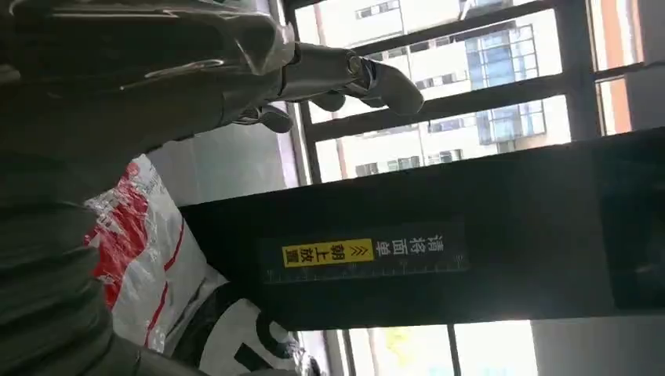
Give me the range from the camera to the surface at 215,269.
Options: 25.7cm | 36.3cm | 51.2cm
36.3cm
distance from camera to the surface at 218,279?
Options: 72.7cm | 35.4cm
35.4cm
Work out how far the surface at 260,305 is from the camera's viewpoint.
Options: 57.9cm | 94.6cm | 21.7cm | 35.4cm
35.4cm
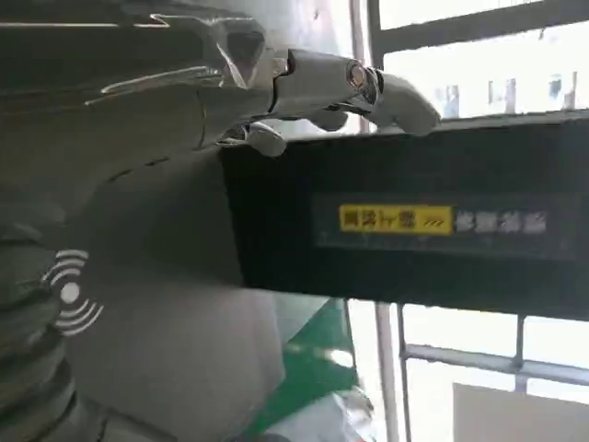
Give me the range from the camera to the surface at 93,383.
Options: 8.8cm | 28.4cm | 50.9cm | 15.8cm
28.4cm
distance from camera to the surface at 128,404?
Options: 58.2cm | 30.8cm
30.8cm
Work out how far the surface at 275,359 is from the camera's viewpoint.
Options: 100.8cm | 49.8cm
49.8cm
